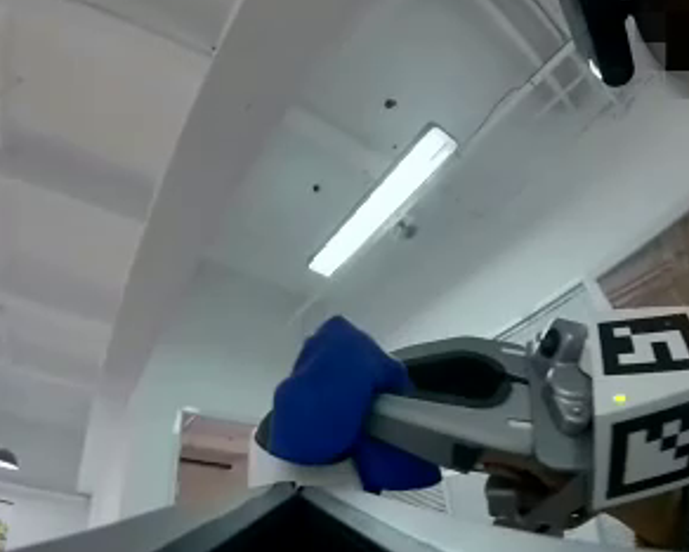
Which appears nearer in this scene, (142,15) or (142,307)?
(142,307)

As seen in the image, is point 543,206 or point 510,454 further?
point 543,206

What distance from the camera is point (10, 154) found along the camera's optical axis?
1923 millimetres

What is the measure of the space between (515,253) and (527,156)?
78.1cm

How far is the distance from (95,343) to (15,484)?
13.108 feet

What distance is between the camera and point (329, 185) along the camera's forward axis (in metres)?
2.843

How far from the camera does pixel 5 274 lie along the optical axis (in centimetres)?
243.5

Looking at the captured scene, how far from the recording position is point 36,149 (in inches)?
77.53

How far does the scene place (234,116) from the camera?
81.3 cm

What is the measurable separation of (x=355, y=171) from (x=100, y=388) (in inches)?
92.26

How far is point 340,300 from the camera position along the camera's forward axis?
3.801 meters

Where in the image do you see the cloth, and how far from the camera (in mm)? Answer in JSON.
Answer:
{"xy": [331, 404], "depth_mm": 186}

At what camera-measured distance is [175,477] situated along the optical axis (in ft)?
6.772

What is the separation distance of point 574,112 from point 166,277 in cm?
284.9

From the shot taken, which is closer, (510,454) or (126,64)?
(510,454)

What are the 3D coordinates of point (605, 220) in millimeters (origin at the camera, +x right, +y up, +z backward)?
(1581, 362, -1968)

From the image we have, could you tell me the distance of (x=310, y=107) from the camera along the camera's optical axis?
235.0 centimetres

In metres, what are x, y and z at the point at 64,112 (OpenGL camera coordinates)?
(-1.811, 1.160, -1.874)
